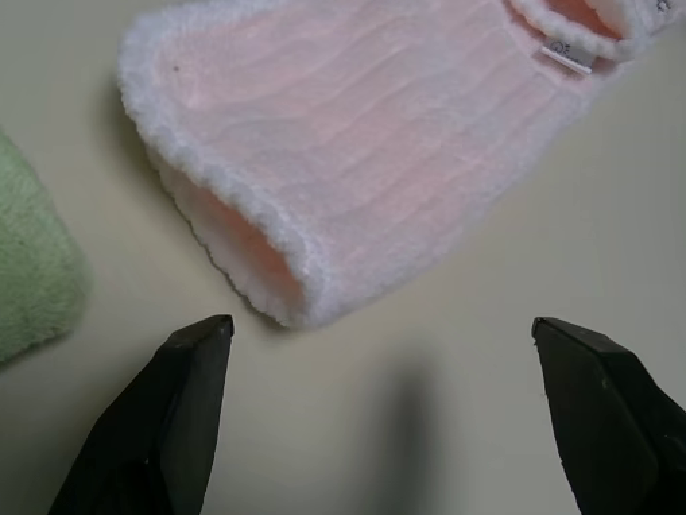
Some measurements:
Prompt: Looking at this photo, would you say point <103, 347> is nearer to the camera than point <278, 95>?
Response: yes

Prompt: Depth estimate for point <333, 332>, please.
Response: approx. 15.8 cm

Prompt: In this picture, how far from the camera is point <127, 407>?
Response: approx. 8.0 cm

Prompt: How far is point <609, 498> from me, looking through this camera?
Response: approx. 8.4 cm

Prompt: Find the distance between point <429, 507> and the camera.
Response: approx. 14.0 cm

